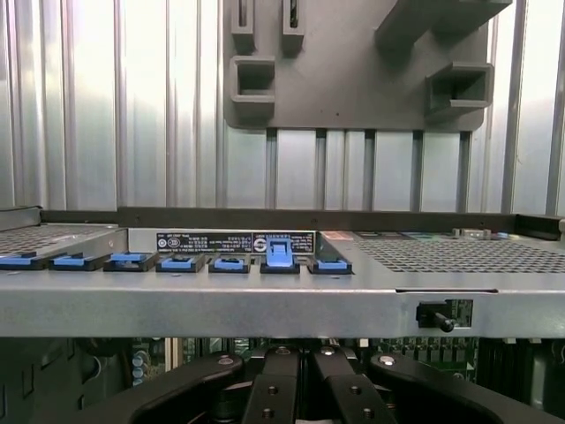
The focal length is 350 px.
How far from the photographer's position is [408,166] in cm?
28.6

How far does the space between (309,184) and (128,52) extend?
0.578 ft

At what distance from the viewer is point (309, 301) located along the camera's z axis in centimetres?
11.6

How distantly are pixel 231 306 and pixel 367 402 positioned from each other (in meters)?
0.053

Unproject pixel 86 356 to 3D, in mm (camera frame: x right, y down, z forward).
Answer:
(-123, 88, 216)

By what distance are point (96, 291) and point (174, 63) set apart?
217mm

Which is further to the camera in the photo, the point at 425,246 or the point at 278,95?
the point at 278,95

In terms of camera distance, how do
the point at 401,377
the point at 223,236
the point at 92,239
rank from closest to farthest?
the point at 401,377 → the point at 92,239 → the point at 223,236

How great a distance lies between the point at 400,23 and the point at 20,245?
10.62 inches

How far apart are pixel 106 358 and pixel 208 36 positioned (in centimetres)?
24.7

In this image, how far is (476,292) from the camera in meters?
0.119

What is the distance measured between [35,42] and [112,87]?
0.067 metres

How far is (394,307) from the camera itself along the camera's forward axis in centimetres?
11.7

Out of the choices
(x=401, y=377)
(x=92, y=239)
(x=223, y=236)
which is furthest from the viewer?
(x=223, y=236)

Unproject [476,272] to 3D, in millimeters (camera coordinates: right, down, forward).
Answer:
(82, 24, 146)

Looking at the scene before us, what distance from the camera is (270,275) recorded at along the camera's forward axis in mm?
134

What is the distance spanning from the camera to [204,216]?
268 mm

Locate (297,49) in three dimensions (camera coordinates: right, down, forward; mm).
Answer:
(12, -129, 267)

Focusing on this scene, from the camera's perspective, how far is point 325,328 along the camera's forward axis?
0.117 m

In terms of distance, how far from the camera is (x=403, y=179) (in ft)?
0.941

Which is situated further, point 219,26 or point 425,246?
point 219,26

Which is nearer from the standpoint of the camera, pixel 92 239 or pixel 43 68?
pixel 92 239

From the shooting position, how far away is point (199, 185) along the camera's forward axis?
27.9 cm
